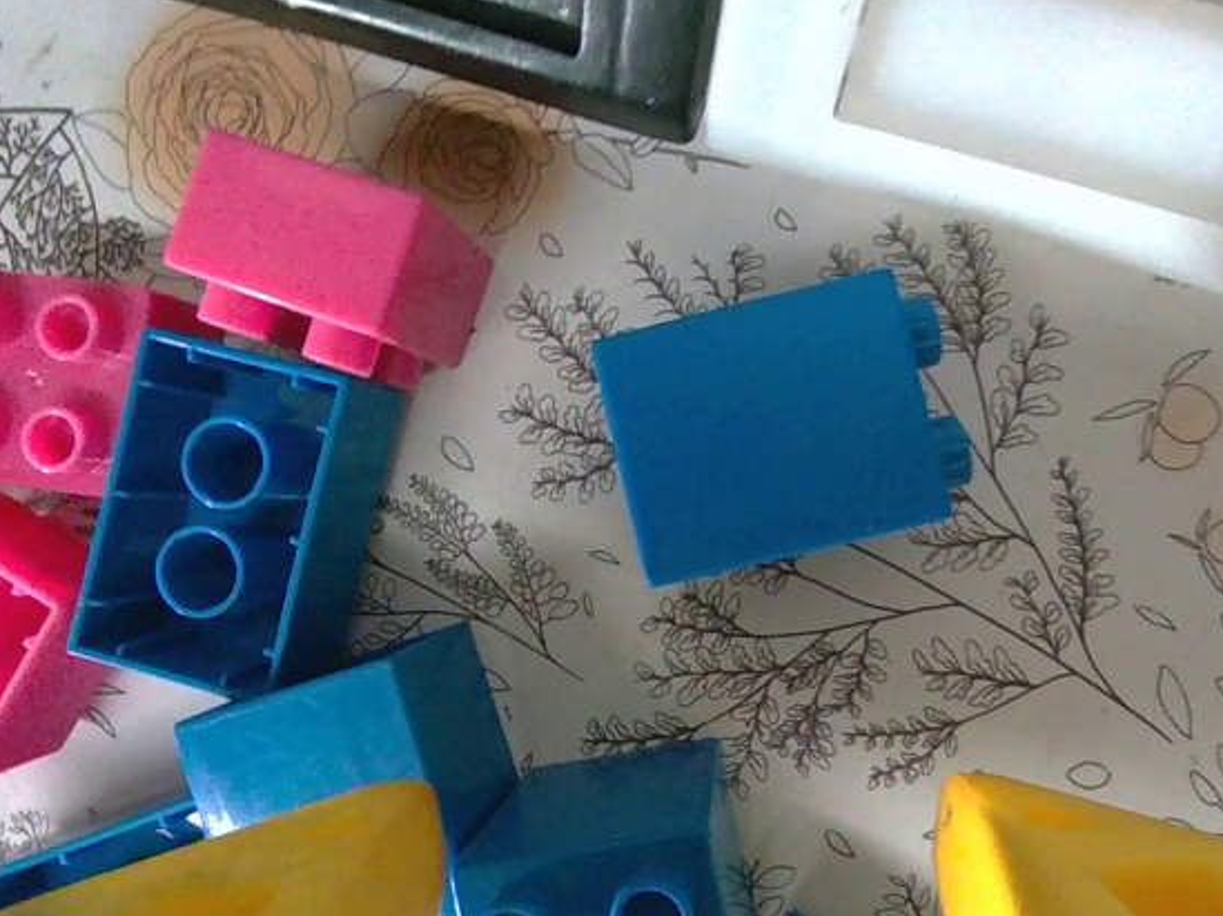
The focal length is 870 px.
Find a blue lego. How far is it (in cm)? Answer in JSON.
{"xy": [774, 429], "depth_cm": 10.6}
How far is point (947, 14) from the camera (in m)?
0.09
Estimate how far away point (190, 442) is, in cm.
12.1
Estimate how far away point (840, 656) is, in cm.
13.6
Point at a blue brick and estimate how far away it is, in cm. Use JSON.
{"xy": [595, 885], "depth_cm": 10.2}
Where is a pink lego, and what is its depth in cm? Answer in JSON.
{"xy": [319, 257], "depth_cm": 11.1}
